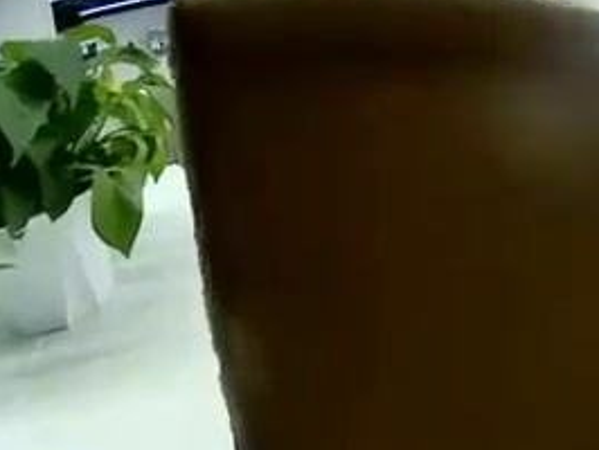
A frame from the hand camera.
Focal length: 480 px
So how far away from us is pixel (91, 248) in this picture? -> Looks like 44.9 cm.
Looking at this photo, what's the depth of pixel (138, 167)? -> Pixel (138, 167) sits about 42.7 cm away.
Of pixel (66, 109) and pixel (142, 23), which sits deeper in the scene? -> Pixel (142, 23) is further.
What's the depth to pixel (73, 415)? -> It's about 31.9 cm away.
